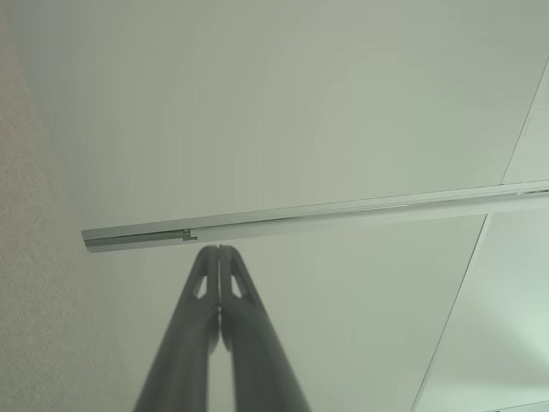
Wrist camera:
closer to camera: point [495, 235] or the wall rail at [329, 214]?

The wall rail at [329, 214].

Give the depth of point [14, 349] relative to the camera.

0.207 meters from the camera.

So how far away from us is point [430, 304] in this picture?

The depth is 1.087 meters.

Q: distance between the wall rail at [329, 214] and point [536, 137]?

Roughly 0.530 meters.

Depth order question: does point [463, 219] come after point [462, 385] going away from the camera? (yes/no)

no

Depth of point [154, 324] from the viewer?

Roughly 0.860 meters.

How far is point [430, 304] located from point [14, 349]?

Estimated: 1.134 meters.

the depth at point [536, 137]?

0.880 meters from the camera.

